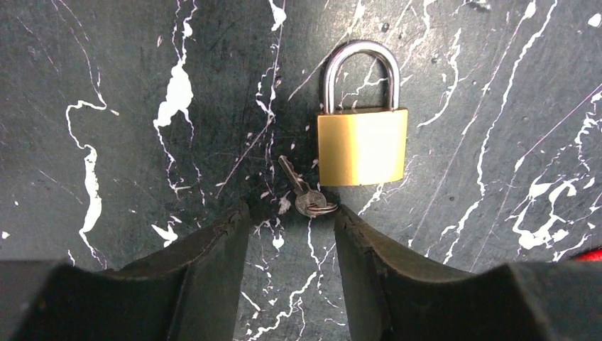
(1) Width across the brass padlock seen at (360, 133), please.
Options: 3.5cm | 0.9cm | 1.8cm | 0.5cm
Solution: 3.5cm
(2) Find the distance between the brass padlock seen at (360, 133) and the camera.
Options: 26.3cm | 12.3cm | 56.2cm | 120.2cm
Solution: 12.3cm
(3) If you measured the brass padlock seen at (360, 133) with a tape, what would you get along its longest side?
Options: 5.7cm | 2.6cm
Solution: 5.7cm
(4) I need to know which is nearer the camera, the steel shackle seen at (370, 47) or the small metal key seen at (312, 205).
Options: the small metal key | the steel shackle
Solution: the steel shackle
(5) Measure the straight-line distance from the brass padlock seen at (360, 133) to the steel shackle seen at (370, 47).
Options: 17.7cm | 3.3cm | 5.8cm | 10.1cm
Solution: 3.3cm
